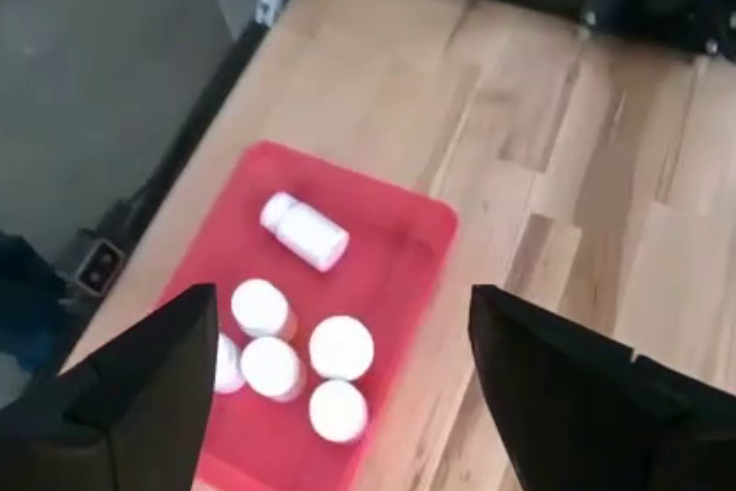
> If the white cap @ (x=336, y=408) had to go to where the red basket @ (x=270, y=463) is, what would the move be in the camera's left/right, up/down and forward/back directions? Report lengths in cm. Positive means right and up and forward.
-4.7, -6.3, 5.7
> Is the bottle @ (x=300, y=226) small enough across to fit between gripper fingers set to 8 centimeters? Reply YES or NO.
YES.
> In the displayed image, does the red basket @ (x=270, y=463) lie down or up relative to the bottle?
down
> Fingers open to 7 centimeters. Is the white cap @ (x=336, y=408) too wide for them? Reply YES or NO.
NO.
